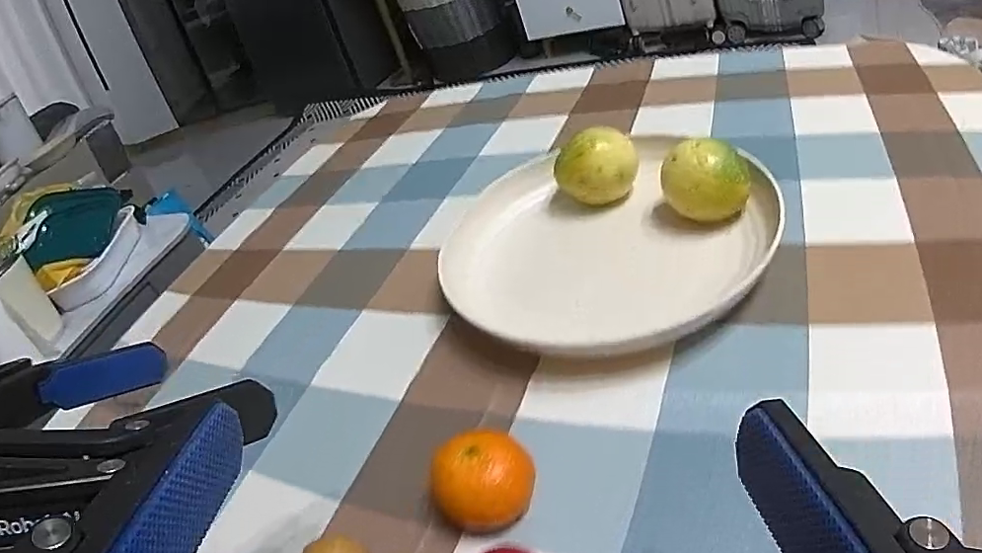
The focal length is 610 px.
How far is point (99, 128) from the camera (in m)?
1.595
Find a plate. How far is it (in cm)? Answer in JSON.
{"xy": [546, 273], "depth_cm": 35.5}
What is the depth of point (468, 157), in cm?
52.9
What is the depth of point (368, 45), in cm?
234.2
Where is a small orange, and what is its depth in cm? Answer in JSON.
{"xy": [480, 478], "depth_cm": 21.9}
